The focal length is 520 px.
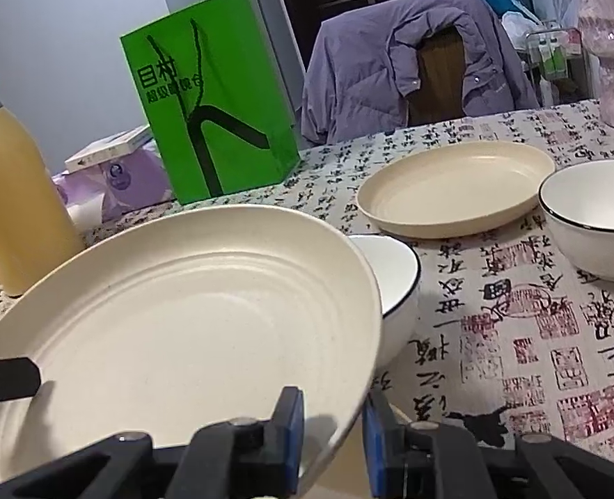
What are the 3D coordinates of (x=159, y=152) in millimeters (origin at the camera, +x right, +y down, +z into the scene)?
(-222, -148, 752)

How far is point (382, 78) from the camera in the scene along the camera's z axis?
4.193ft

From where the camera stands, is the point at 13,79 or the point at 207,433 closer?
the point at 207,433

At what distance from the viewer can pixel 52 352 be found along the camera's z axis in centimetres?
21.3

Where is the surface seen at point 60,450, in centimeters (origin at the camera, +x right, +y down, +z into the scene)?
(-9.4, 7.4, 16.9)

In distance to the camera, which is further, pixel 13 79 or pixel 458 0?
pixel 13 79

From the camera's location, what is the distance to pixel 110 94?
120.12 inches

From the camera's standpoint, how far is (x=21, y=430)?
179 mm

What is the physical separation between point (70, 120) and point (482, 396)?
3.511m

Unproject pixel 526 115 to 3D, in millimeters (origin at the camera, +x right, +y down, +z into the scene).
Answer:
(324, -204, 705)

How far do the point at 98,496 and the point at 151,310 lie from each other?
0.163 metres

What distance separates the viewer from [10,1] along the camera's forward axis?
2819 millimetres

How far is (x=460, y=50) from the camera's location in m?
1.194

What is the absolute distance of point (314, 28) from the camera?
190.70 inches

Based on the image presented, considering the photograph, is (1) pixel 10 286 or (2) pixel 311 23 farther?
(2) pixel 311 23

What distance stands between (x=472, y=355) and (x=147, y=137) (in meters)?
0.665

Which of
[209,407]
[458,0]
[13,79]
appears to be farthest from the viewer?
[13,79]

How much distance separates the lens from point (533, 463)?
2.87 inches

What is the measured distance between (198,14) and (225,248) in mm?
524

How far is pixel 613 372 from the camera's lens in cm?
25.3

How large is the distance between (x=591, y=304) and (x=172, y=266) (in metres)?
0.270

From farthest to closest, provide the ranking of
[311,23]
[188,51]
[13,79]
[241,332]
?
[311,23] → [13,79] → [188,51] → [241,332]

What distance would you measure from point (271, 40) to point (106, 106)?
1941 millimetres
